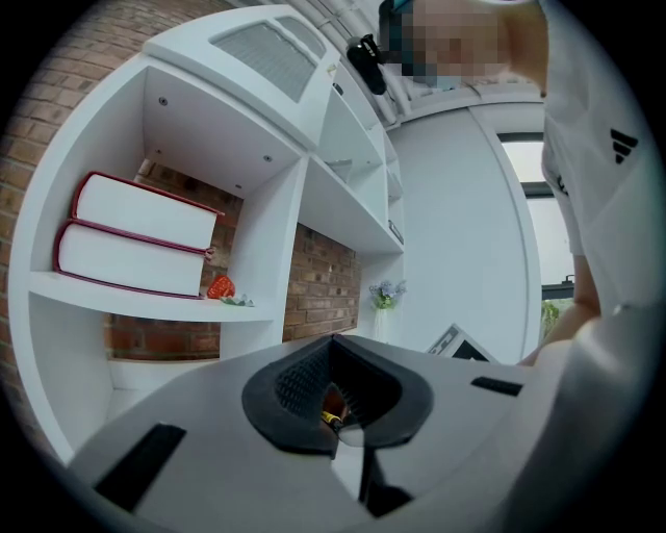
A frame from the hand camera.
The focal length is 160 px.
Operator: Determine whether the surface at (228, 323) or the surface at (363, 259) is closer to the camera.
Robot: The surface at (228, 323) is closer.
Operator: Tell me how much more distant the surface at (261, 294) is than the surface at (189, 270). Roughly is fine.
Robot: Around 7 centimetres deeper.
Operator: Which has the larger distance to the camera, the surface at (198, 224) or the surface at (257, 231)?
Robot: The surface at (257, 231) is the more distant one.
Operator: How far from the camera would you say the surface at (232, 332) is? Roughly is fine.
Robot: About 25 centimetres.
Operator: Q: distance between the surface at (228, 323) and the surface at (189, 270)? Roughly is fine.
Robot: About 19 centimetres, straight-line.
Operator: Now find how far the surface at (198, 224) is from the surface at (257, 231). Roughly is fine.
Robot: Roughly 11 centimetres in a straight line.
